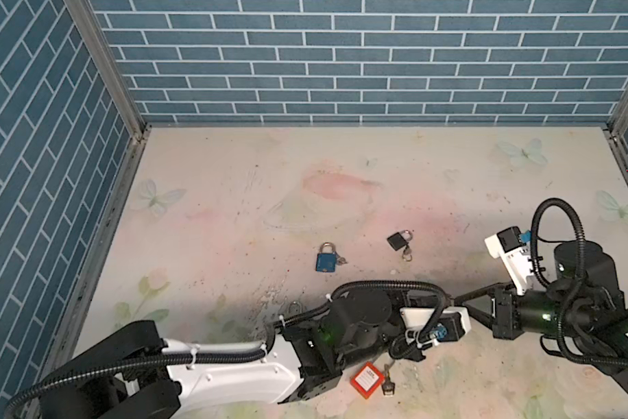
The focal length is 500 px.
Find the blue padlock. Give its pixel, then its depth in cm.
(325, 260), 99.3 cm
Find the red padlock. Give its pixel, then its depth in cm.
(367, 380), 83.9 cm
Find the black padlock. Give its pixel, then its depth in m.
(397, 241), 1.026 m
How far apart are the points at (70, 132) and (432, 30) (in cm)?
76.3
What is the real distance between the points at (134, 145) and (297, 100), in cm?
42.8
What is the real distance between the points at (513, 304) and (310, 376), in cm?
28.0
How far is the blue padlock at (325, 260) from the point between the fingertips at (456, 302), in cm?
31.7
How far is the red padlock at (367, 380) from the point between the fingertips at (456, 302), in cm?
21.6
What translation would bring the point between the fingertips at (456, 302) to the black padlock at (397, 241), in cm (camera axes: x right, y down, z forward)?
-6.7, -5.4, 26.9
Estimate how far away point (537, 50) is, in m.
1.108
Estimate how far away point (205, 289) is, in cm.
96.0
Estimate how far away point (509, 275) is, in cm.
69.4
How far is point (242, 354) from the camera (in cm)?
54.0
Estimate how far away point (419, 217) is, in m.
1.077
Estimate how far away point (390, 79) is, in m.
1.170
